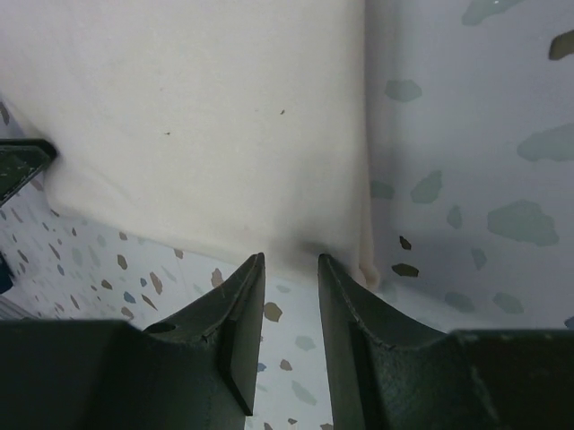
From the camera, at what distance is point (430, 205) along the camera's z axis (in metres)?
0.123

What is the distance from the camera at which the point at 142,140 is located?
0.626 feet

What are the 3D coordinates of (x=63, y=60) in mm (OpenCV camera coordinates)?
(-132, -92, 199)

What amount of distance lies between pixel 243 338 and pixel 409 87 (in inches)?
3.50

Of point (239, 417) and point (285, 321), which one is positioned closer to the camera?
point (239, 417)

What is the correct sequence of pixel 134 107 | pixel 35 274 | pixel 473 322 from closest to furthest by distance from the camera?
pixel 473 322 → pixel 134 107 → pixel 35 274

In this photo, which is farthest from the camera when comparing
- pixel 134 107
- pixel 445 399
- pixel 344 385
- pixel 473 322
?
pixel 134 107

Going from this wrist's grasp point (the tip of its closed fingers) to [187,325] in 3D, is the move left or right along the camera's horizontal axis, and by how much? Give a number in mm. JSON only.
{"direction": "left", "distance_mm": 21}

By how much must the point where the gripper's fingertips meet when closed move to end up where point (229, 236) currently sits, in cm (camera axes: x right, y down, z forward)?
(-3.2, -1.0, 3.2)

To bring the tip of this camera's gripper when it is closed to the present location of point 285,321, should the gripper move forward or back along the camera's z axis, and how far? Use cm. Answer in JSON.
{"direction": "forward", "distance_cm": 4.7}

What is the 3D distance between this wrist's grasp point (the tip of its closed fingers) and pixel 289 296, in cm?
4.1

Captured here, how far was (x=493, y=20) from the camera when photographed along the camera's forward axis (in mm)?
91

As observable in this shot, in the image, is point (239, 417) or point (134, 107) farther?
point (134, 107)

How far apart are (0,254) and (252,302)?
20.67 inches

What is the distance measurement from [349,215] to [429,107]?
0.048 metres

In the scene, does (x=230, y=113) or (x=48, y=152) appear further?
(x=48, y=152)

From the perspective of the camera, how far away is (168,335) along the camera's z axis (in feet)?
0.223

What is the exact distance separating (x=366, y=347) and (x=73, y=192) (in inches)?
10.32

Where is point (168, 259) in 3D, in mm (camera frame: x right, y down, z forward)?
(-84, 26, 235)

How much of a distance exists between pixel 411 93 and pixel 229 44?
2.84 inches

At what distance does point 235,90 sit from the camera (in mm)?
142

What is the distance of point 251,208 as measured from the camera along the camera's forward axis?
164mm

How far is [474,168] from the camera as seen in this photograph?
110mm

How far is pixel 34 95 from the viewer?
0.230 meters

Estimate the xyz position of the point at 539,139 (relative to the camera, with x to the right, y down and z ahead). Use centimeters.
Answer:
(6.9, -2.3, 9.7)

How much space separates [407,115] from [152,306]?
0.814 ft

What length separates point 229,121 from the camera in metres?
0.151
